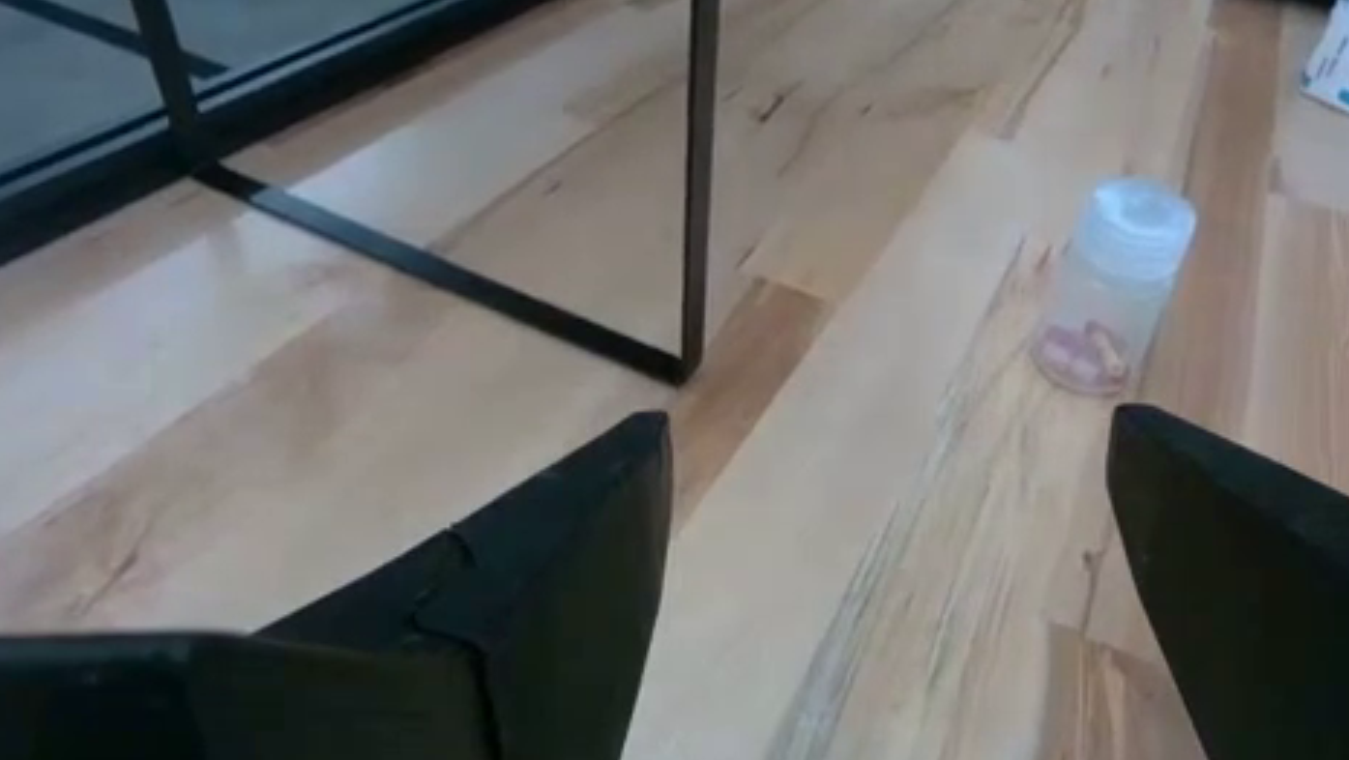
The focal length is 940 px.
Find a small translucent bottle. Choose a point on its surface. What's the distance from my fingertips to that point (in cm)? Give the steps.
Where the fingertips would meet: pixel (890, 453), depth ≈ 11.0 cm
Small translucent bottle: pixel (1121, 265), depth ≈ 26.8 cm
Ahead = object depth - fingertip depth = 26.8 - 11.0 = 15.8 cm
Right of the fingertips ≈ 8.1 cm
Down from the fingertips ≈ -2.6 cm
Straight-line distance = √(ahead² + right² + down²) = √(15.8² + 8.1² + (-2.6)²) = 17.9 cm
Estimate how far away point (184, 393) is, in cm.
25.3
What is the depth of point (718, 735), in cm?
19.7
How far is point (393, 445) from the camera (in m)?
0.25
